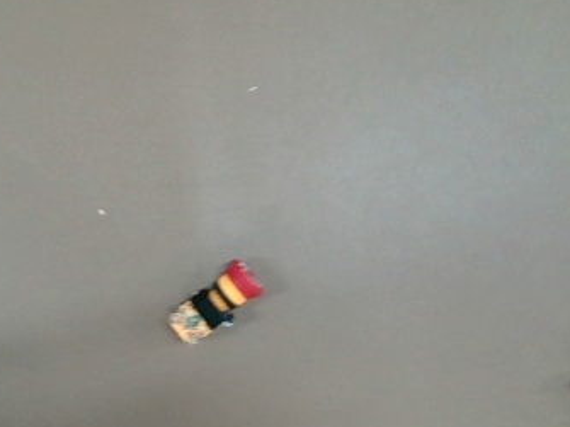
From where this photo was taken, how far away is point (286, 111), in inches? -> 22.6 inches.
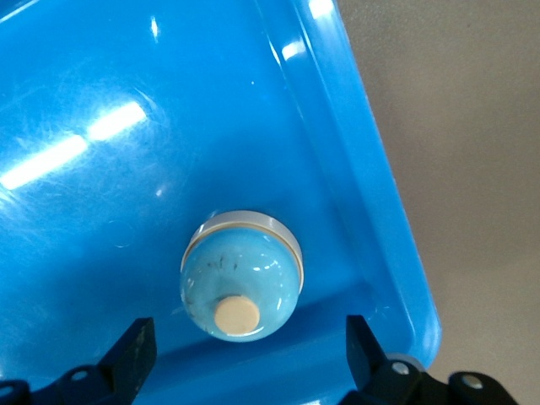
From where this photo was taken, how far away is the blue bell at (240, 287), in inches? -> 5.5 inches.
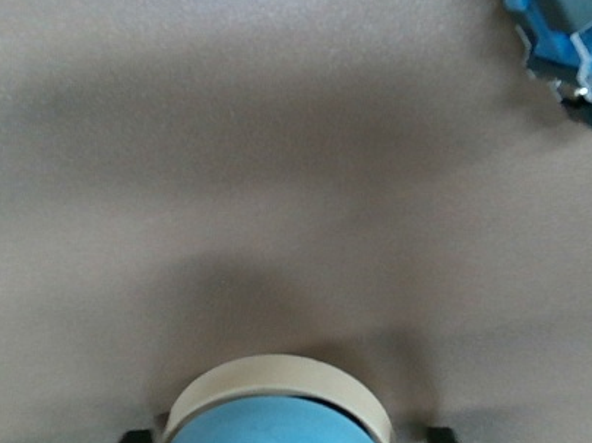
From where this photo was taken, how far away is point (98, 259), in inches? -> 5.3 inches.
